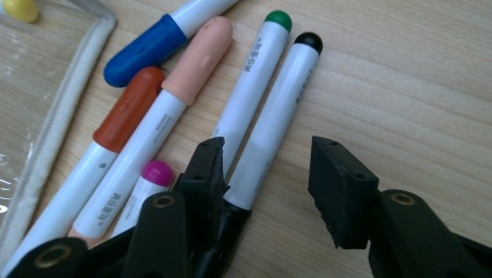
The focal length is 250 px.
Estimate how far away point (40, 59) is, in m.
0.149
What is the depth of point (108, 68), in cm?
12.8
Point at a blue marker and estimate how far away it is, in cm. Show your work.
Location: (165, 37)
Edges: (157, 22), (178, 48)
Size in pixels = √((178 − 157)² + (48 − 22)²) = 33 px
True size ≈ 1.6 cm
Depth = focal length × true size ÷ size in pixels = 250 × 1.6 ÷ 33 = 12.1 cm
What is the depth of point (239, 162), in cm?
11.7
